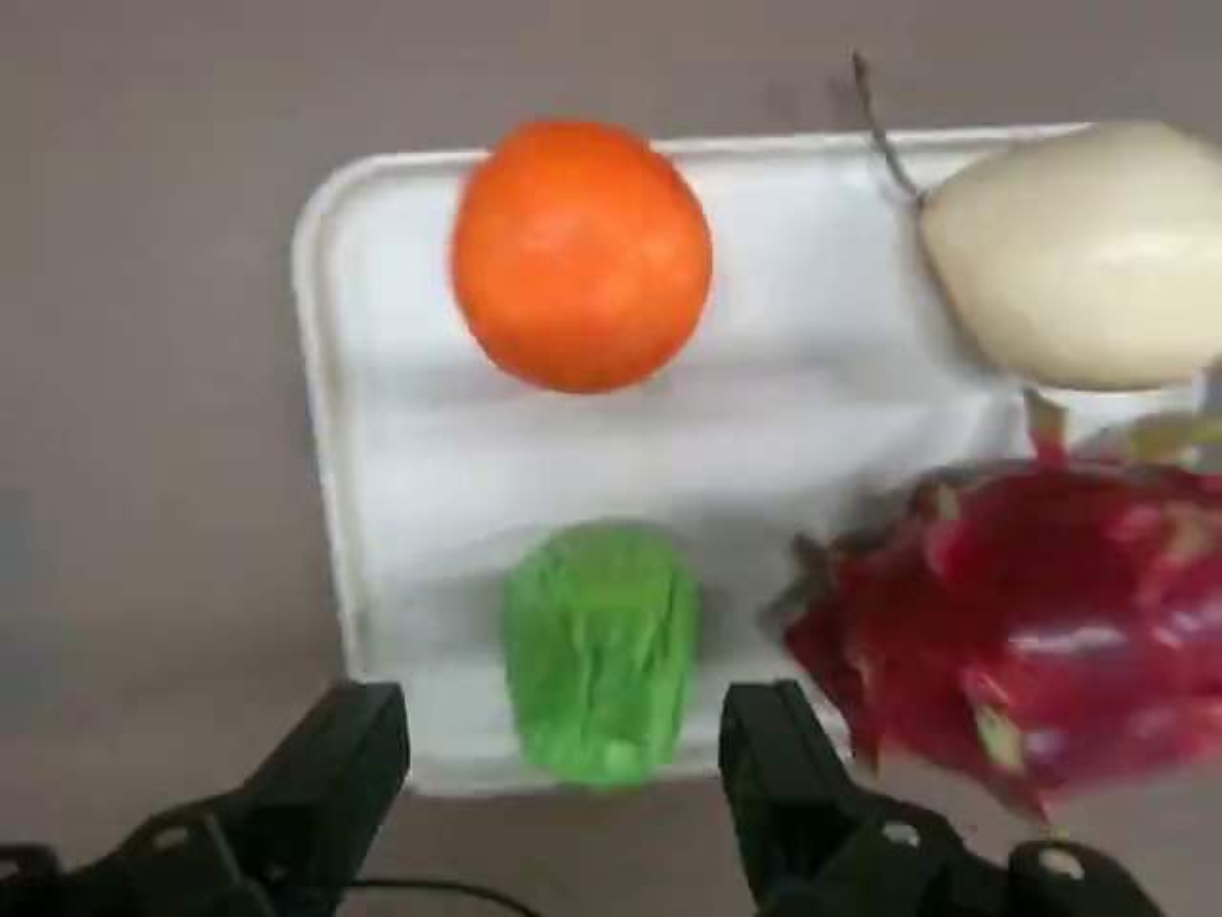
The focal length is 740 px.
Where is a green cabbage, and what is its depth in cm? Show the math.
Location: (602, 652)
Opposite edges: (505, 654), (695, 654)
Span in the image = 695 - 505 = 190 px
Physical span ~ 5.7 cm
Distance from the camera = focal length * physical span / span in the image = 740 * 5.7 / 190 = 22.2 cm
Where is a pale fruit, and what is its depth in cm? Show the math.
Location: (1098, 251)
Opposite edges: (1002, 366), (1052, 139)
Span in the image = sqrt((1052 - 1002)**2 + (366 - 139)**2) = 232 px
Physical span ~ 6.7 cm
Distance from the camera = focal length * physical span / span in the image = 740 * 6.7 / 232 = 21.4 cm
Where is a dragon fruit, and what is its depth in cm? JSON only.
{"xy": [1032, 633], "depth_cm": 19.3}
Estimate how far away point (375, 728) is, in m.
0.121
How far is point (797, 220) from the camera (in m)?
0.250
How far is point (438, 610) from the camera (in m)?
0.265
